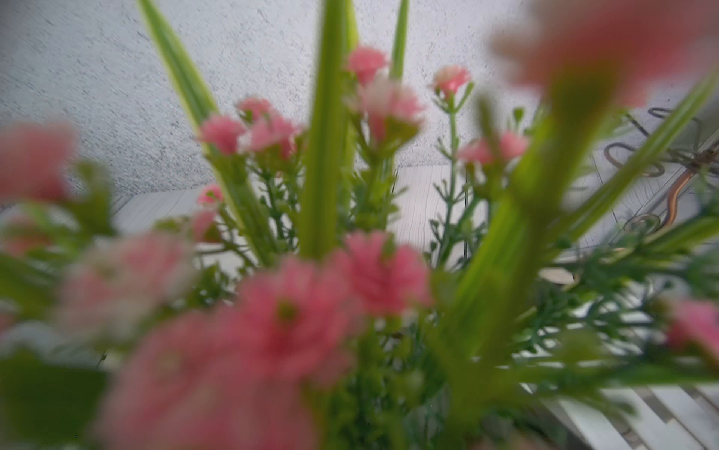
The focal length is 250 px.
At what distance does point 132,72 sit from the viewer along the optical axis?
224mm

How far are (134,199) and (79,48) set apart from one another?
14.3 cm

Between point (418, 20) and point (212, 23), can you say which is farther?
point (418, 20)

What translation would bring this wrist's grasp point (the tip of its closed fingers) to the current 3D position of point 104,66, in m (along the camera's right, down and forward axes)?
(-0.227, -0.188, 0.122)

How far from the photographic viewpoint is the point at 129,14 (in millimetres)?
200

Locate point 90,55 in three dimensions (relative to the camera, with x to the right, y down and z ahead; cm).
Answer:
(-23.2, -14.2, 21.1)

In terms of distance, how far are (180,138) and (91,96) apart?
0.068m

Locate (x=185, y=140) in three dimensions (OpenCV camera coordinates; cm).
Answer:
(-19.4, -9.5, 26.9)

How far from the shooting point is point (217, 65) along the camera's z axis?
23.1 centimetres

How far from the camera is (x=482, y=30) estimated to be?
0.893ft

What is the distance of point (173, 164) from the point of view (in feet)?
0.929

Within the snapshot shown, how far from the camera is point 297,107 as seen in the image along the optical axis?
27.3 centimetres

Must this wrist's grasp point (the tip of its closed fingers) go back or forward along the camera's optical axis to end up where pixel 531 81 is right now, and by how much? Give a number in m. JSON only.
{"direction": "back", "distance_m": 0.059}

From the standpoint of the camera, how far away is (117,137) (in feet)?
0.838

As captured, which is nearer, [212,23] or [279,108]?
[212,23]

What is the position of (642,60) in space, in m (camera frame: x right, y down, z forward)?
(0.034, -0.021, 0.031)

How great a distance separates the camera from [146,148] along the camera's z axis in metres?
0.267

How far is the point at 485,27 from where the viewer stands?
0.890 feet

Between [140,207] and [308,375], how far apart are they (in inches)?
14.46

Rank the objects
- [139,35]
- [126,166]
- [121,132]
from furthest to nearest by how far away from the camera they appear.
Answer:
[126,166] → [121,132] → [139,35]

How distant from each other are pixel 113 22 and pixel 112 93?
56 millimetres

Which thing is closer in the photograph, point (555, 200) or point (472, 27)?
point (555, 200)

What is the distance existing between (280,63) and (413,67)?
0.144m

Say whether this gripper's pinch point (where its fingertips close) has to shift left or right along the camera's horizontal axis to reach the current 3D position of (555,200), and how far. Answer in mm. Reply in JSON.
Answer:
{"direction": "right", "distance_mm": 29}

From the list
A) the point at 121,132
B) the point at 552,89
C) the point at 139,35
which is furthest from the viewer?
the point at 121,132

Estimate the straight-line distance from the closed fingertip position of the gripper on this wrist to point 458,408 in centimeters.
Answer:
5.1

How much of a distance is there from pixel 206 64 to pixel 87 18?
0.080 meters
